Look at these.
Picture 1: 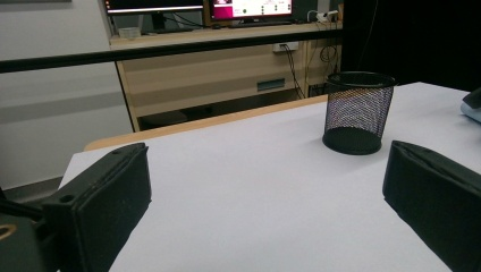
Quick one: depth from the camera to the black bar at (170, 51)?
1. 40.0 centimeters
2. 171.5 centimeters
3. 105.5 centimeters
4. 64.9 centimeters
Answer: 3. 105.5 centimeters
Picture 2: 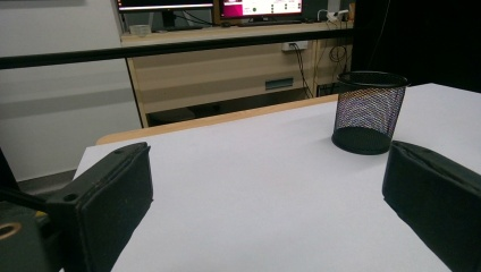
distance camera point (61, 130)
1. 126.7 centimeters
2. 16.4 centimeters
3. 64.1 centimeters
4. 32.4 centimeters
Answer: 1. 126.7 centimeters
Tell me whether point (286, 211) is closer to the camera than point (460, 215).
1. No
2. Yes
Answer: 1. No
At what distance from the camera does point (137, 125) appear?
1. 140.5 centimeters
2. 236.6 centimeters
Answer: 1. 140.5 centimeters
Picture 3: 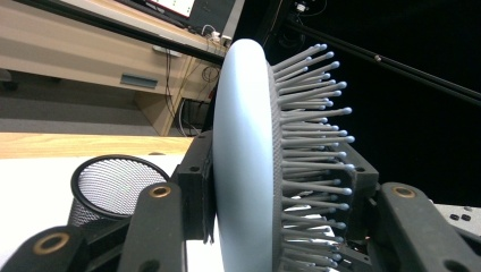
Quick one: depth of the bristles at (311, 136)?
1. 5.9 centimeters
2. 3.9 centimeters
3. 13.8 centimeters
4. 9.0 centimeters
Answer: 4. 9.0 centimeters
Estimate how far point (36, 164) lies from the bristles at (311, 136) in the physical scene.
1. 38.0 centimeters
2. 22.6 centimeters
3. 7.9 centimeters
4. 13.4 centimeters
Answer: 1. 38.0 centimeters
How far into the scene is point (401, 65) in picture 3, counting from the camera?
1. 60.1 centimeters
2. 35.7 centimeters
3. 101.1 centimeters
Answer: 3. 101.1 centimeters
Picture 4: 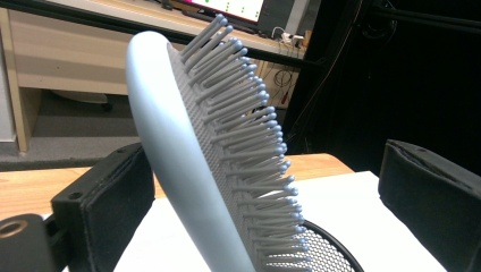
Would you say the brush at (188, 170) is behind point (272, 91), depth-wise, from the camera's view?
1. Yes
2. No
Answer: 2. No
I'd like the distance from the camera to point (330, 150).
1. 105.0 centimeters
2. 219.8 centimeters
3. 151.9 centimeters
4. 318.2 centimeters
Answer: 3. 151.9 centimeters
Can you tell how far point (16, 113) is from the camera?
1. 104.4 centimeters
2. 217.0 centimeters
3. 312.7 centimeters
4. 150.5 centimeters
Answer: 1. 104.4 centimeters
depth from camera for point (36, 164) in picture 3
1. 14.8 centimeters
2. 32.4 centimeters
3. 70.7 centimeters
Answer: 2. 32.4 centimeters
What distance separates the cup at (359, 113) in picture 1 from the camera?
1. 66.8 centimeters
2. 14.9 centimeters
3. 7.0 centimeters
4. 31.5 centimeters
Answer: 4. 31.5 centimeters
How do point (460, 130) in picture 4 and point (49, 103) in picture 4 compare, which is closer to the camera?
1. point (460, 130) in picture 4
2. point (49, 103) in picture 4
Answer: 1. point (460, 130) in picture 4
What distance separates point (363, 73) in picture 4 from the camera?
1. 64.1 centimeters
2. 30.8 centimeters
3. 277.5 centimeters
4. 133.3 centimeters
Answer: 4. 133.3 centimeters
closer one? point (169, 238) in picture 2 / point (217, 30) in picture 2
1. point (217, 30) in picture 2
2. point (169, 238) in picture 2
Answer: 2. point (169, 238) in picture 2
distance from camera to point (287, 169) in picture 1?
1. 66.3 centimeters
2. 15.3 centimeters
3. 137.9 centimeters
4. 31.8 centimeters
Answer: 4. 31.8 centimeters
